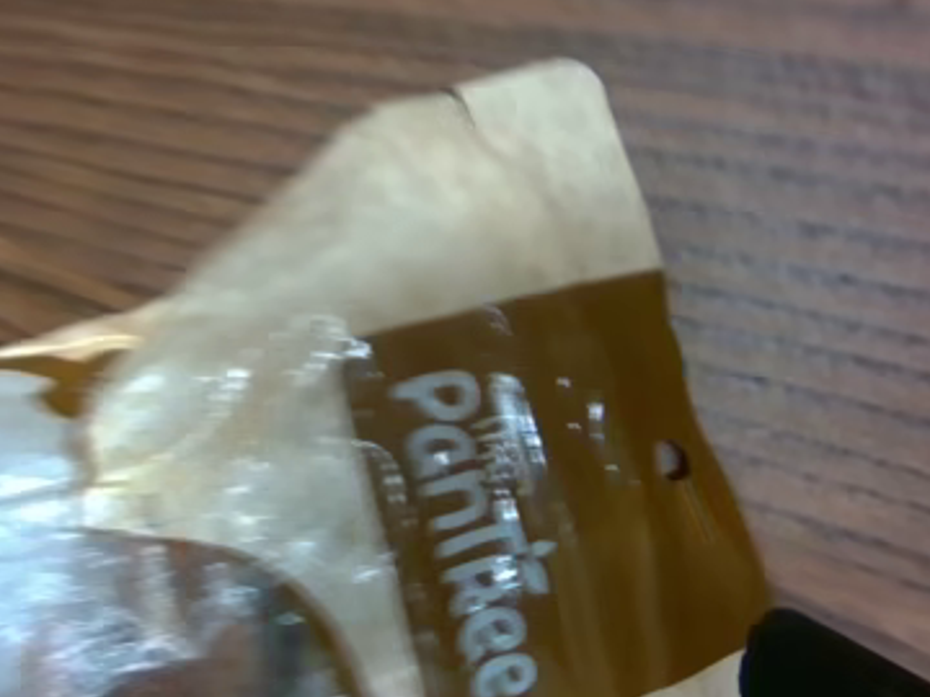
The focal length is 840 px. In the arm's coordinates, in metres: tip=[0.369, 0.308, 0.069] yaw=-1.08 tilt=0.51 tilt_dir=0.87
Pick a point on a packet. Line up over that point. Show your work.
Packet: at (295, 535)
Where the gripper would land: (409, 548)
Error right in the image ≈ -0.021 m
Error up in the image ≈ 0.002 m
Image right, in the arm's axes = (cos(yaw), sin(yaw)) = (cos(-1.08), sin(-1.08)) = (0.471, -0.882)
Image up, in the arm's axes = (-sin(yaw), cos(yaw)) = (0.882, 0.471)
Move = error right × image right + error up × image up = -0.021 × (0.471, -0.882) + 0.002 × (0.882, 0.471) = (-0.008, 0.019) m
New position = tip + move = (0.369, 0.308) + (-0.008, 0.019) = (0.361, 0.327) m
Length of the move = √((-0.008)² + 0.019²) = 0.021 m
Already lined up (within 0.02 m)? 0.021 ≥ 0.02, so no
